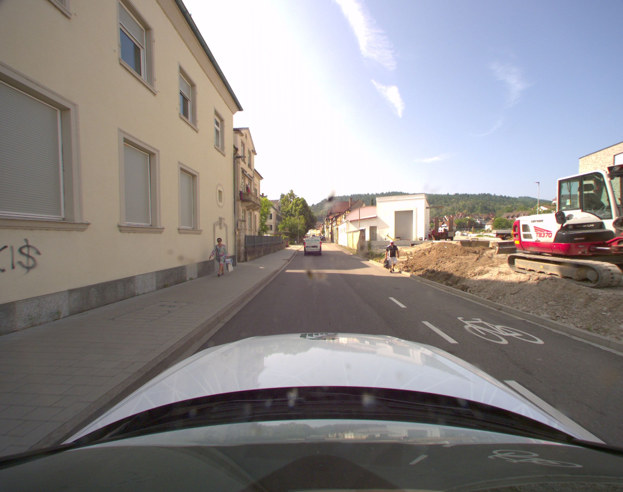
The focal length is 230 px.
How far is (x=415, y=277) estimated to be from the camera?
1024cm

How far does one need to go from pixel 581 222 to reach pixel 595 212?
22.3 inches

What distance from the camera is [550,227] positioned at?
5.69m

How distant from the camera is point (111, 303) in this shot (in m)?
5.40

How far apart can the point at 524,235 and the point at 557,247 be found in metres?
1.04

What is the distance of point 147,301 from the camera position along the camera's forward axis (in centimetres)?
565

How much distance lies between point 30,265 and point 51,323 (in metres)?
1.06

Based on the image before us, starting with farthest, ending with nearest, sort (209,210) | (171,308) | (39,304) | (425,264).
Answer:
(425,264) > (209,210) > (171,308) > (39,304)

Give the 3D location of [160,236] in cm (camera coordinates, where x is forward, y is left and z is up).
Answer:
(714, 475, 23)

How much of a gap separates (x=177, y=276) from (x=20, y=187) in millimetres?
4613

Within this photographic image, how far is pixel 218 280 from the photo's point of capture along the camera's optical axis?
8.77 m

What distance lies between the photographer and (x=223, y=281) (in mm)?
8657

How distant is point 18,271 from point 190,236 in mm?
5191

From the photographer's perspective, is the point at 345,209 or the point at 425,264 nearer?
the point at 425,264

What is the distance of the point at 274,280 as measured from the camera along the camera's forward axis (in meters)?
10.0

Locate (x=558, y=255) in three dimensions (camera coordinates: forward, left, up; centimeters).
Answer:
(604, -629, -28)

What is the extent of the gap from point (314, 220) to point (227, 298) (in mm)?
65149

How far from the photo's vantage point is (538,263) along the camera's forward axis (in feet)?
20.1

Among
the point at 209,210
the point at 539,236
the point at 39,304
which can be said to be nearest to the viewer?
the point at 39,304

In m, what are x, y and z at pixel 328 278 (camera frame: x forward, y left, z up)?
(10.03, -0.56, -1.44)

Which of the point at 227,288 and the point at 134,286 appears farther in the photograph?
the point at 227,288

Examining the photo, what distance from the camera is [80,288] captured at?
4681mm
